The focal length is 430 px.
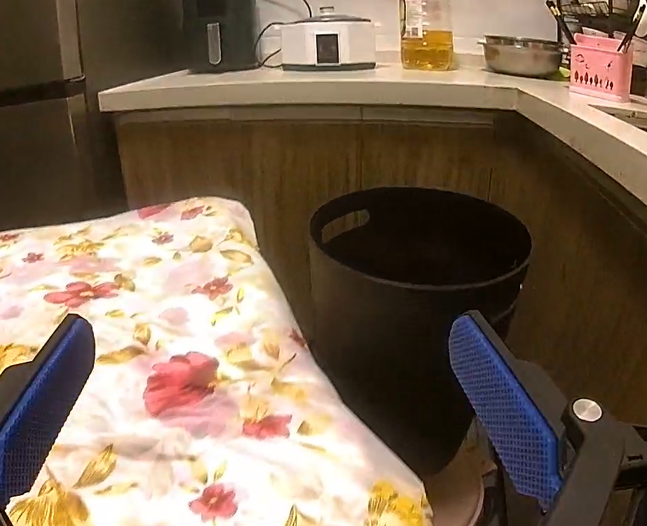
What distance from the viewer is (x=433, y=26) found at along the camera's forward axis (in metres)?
1.047

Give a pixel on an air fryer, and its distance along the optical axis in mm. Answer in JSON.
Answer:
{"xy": [219, 22], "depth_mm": 1068}

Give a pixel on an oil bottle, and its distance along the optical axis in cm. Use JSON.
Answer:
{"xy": [425, 15], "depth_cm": 102.9}

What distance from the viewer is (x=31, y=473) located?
0.070 metres

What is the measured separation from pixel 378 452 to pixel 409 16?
1.118 meters

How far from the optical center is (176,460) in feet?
0.867

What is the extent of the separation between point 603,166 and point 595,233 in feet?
0.361

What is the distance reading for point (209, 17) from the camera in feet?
3.491

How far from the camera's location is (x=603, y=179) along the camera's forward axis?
48.9cm

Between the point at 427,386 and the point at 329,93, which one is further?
the point at 329,93

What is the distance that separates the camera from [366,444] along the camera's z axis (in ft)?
0.960

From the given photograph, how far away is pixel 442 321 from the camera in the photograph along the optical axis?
1.085 feet

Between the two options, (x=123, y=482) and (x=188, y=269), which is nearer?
(x=123, y=482)

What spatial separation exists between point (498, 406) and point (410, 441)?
0.370 m

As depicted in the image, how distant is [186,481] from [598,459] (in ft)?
0.851

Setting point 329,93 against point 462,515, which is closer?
point 462,515

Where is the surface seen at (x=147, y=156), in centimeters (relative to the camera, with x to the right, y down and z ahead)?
(-43.3, -25.9, 98.4)

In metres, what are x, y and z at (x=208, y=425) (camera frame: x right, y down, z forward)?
(-0.079, 0.119, 0.291)

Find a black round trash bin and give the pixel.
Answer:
(421, 275)

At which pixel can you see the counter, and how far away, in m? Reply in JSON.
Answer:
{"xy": [344, 78], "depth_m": 0.891}

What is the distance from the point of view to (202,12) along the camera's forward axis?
3.483ft
